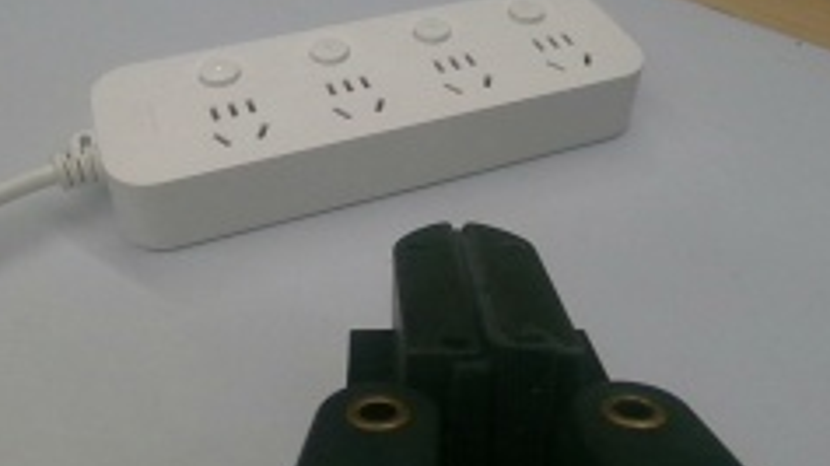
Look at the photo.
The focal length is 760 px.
**Question:** If you measured the power strip at pixel (369, 113) with a tape, what would you get along its longest side?
**Answer:** 8.0 inches.

